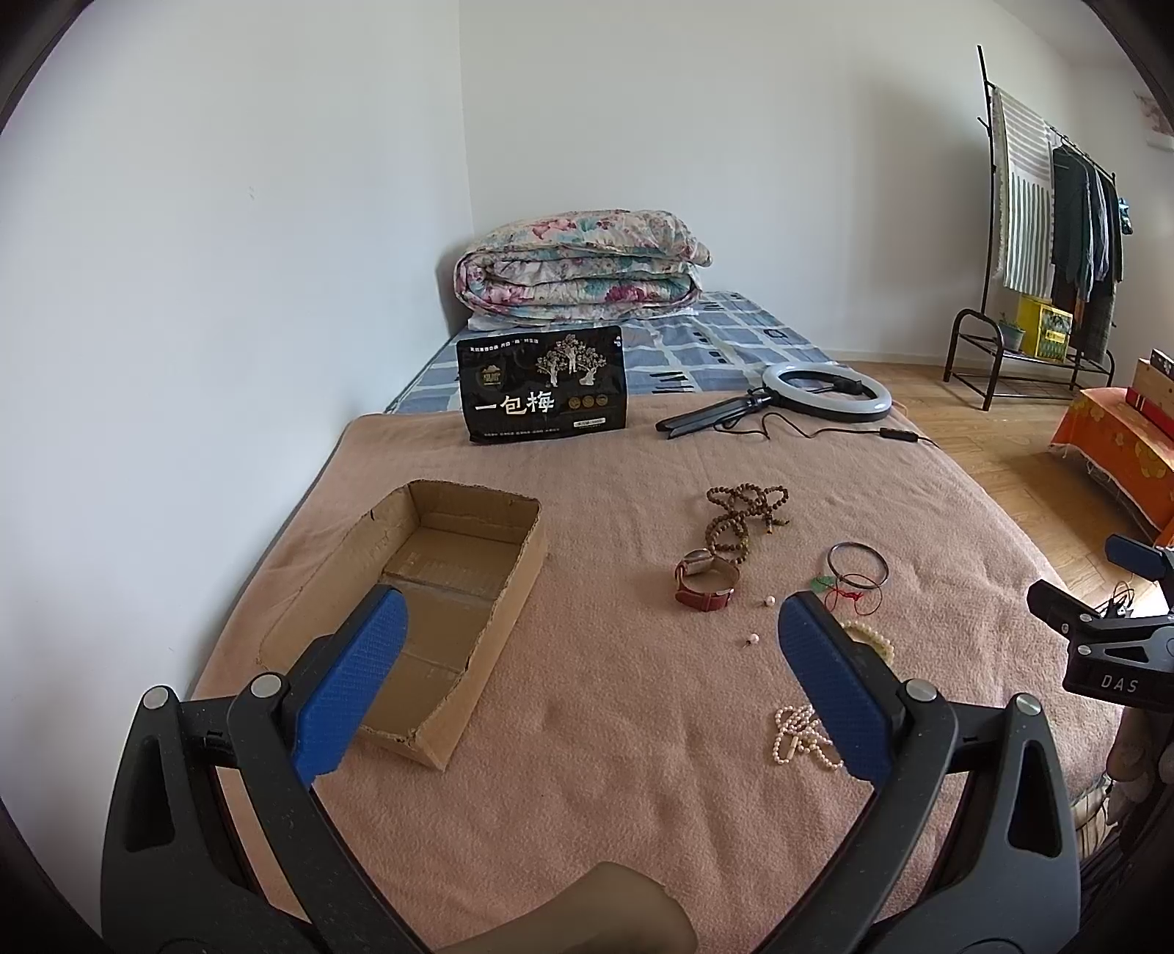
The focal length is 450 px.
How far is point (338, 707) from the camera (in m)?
0.07
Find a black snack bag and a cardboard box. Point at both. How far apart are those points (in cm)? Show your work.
Black snack bag: at (527, 385), depth ~ 62.8 cm
Cardboard box: at (462, 551), depth ~ 45.0 cm
Gap in the image plane ~ 20.5 cm
Depth gap = 62.8 - 45.0 = 17.8 cm
Straight-line distance = sqrt(gap in the image plane**2 + depth gap**2) = sqrt(20.5**2 + 17.8**2) = 27.1 cm
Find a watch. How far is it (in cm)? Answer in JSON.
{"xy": [698, 561], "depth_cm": 40.4}
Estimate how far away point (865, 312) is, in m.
1.72
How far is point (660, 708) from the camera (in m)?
0.30
